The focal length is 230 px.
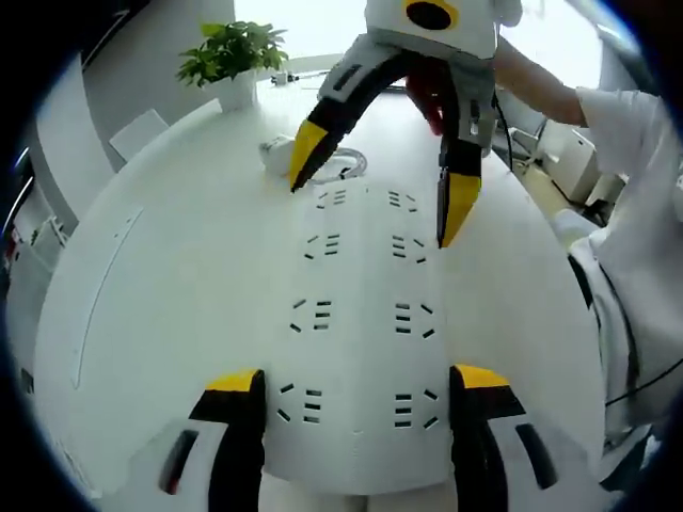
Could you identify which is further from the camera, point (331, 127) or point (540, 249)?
point (540, 249)

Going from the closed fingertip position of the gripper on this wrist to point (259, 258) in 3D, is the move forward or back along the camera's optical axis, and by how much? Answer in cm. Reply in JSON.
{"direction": "forward", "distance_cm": 4.5}

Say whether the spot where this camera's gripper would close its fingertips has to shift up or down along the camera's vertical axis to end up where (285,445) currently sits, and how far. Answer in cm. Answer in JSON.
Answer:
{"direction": "down", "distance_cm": 2.8}

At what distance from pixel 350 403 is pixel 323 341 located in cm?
3.2

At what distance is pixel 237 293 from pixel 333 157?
0.196 m

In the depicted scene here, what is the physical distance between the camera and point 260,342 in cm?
13.0

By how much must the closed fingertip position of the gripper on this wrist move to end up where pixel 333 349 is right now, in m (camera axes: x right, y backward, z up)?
(-0.005, 0.027, 0.013)

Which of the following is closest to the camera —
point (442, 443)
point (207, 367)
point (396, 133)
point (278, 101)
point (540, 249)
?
point (442, 443)

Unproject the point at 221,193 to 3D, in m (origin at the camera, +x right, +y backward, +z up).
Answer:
(-0.155, -0.228, 0.087)

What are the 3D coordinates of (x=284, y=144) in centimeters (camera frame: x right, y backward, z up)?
(-7.3, -21.4, 13.3)

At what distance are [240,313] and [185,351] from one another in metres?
0.056

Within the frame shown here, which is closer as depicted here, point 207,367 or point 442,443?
point 442,443

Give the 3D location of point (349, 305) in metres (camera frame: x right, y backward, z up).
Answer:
(-0.001, -0.114, -0.020)

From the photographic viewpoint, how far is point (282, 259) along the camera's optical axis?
167 millimetres

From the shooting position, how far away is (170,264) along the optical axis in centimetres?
17.0

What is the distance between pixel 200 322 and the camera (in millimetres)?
137

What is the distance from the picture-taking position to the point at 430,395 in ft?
0.283

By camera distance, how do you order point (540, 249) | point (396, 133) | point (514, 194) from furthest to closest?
point (396, 133) > point (514, 194) > point (540, 249)

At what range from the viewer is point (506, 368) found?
4.36 inches

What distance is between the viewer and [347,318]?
0.110 meters

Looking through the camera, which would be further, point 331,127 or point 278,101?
point 278,101

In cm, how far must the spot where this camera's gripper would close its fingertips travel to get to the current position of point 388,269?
5.4

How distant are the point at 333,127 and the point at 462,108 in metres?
0.085

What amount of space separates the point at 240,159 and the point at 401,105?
38.2cm

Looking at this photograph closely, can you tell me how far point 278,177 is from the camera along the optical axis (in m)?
0.236

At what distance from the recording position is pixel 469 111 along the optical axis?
10.3 centimetres

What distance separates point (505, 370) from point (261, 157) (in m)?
0.304
